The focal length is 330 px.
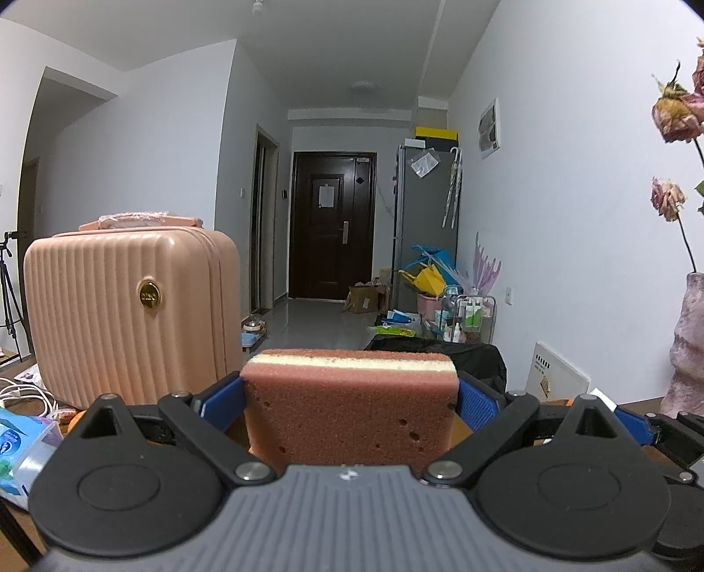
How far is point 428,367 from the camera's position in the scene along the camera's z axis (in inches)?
5.29

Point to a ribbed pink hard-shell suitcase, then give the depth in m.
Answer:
(128, 317), 0.276 m

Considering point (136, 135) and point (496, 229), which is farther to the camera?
point (136, 135)

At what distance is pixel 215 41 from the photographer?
209.9 cm

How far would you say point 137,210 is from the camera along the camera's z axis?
2409 mm

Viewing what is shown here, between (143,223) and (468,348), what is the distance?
98.9 cm

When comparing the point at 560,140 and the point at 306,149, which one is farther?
the point at 306,149

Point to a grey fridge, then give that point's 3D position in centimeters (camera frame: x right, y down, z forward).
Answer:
[424,219], at (64.8, -65.0, 276.8)

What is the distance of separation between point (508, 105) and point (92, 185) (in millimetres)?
3564

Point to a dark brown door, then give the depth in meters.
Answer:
(330, 225), 4.575 meters

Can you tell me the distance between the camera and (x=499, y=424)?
3.06 inches

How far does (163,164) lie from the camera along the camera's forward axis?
2.331 metres

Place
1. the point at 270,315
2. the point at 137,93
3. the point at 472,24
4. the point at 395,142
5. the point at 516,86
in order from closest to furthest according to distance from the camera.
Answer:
the point at 516,86 → the point at 472,24 → the point at 137,93 → the point at 270,315 → the point at 395,142

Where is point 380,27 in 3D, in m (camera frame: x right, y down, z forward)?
(0.249, -2.169, 2.021)

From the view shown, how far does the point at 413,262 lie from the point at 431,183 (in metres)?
0.724

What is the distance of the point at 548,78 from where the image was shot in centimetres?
101.1

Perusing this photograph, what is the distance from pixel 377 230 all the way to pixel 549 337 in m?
3.580

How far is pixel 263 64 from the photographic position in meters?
2.663

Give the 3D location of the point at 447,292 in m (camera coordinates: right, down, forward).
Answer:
(0.644, -0.012, 2.127)

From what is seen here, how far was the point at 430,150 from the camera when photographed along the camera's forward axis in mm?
2653
